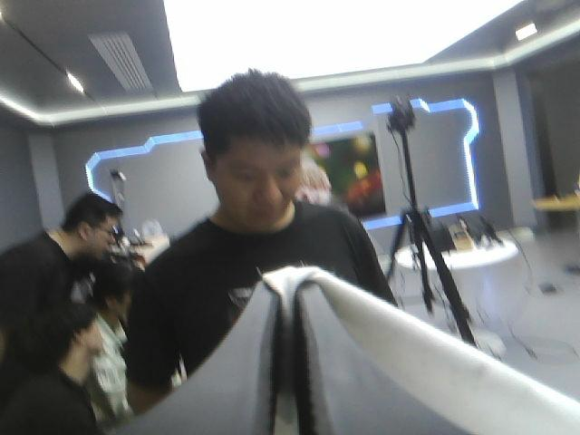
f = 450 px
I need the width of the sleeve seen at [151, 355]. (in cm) Close to 6.3 cm.
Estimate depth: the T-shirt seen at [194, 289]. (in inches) Looks like 22.1 in.
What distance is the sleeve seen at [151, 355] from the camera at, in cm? 57.7 cm, roughly.
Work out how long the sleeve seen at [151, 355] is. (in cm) My estimate is 13.9 cm.
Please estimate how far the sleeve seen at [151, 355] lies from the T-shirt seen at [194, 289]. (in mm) That's roughly 105 mm.
